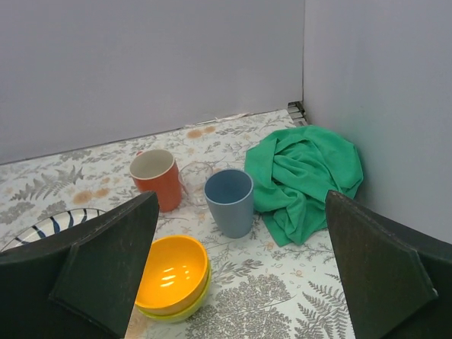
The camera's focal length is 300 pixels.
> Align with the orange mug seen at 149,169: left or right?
left
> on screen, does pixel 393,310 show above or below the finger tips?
below
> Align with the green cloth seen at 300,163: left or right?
right
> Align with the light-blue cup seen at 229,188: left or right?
left
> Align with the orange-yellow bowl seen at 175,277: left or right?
left
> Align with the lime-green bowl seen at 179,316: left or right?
left
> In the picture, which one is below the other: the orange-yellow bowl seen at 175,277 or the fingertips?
the orange-yellow bowl seen at 175,277
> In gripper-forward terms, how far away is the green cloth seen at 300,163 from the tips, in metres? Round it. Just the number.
0.24
